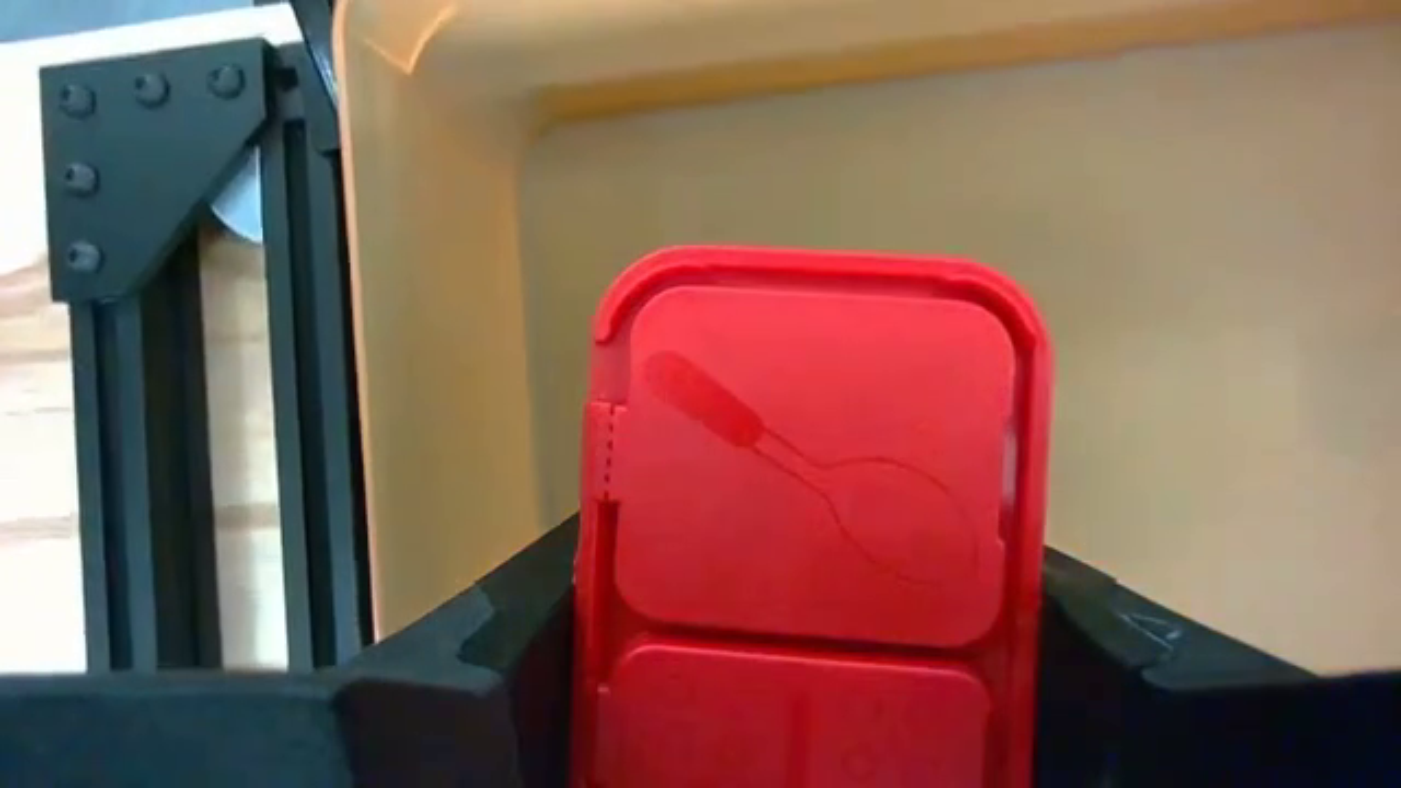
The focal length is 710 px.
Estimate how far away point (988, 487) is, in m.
0.069
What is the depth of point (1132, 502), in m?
0.160
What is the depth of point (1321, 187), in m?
0.157
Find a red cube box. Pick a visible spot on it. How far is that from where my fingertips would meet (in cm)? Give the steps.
Where the fingertips would meet: pixel (772, 524), depth ≈ 11.0 cm
Red cube box: pixel (811, 515), depth ≈ 7.1 cm
Ahead = object depth - fingertip depth = 7.1 - 11.0 = -3.9 cm
Right of the fingertips ≈ 0.0 cm
Down from the fingertips ≈ -0.8 cm
Straight-line distance = sqrt(ahead^2 + right^2 + down^2) = sqrt((-3.9)^2 + 0.0^2 + (-0.8)^2) = 4.0 cm
